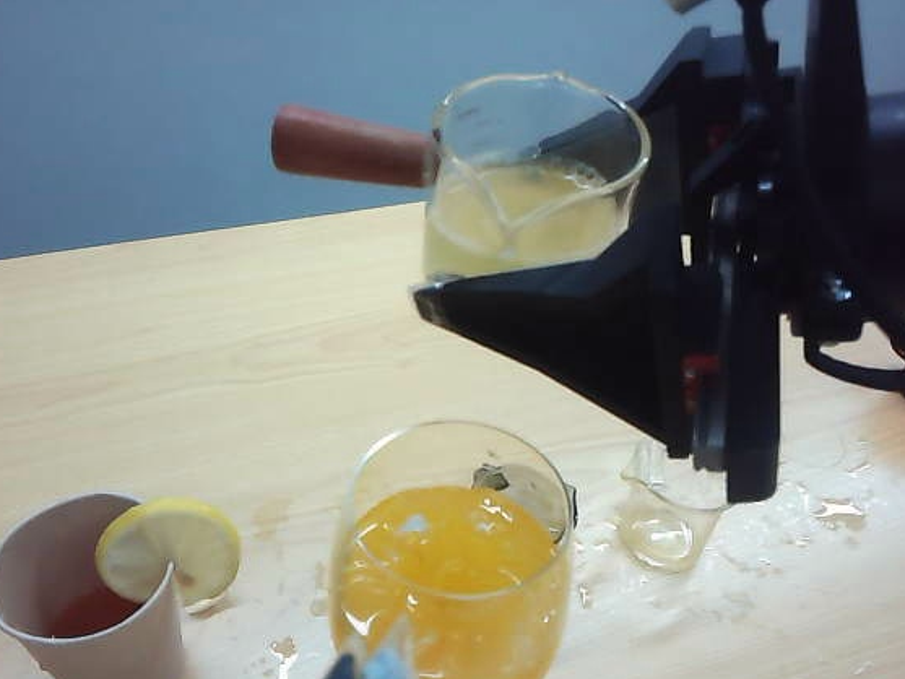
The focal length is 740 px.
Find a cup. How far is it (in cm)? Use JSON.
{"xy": [111, 648], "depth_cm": 29.7}
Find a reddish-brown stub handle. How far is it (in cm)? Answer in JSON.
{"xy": [316, 143], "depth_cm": 21.2}
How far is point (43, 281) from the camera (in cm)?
60.8
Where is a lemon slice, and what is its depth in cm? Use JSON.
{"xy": [179, 530], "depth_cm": 31.1}
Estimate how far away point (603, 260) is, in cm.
17.6
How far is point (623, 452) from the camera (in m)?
0.503
